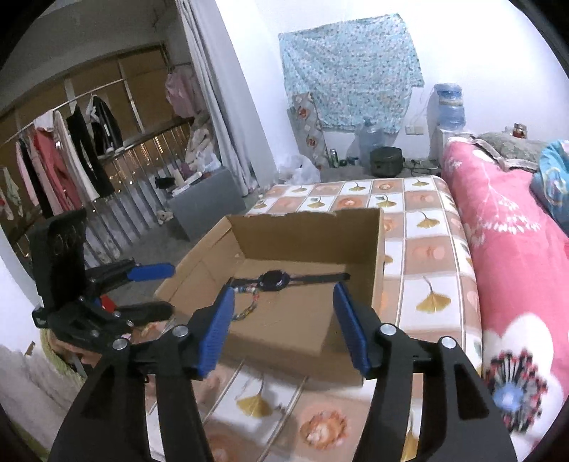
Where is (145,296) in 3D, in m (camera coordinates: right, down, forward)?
(-0.975, 0.438, 1.289)

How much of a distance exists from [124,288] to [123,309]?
1.817m

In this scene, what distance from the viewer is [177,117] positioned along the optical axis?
237.0 cm

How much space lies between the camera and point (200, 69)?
1.384 metres

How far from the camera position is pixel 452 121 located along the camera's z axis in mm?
1173

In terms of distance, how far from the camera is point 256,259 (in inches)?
18.16

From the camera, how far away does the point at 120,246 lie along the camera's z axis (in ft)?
6.653

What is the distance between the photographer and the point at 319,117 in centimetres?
192.3

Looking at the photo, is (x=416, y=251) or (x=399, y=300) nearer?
(x=399, y=300)

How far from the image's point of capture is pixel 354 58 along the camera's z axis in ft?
4.563

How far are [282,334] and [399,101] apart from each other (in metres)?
2.036

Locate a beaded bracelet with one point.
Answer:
[246, 309]

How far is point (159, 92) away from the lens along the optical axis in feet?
6.849

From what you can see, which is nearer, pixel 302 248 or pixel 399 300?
pixel 399 300

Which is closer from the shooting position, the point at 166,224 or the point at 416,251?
the point at 416,251

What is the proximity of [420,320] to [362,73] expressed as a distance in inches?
80.43

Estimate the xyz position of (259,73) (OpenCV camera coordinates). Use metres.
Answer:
(-0.200, -1.430, 1.543)

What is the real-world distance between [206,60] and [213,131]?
0.711 meters
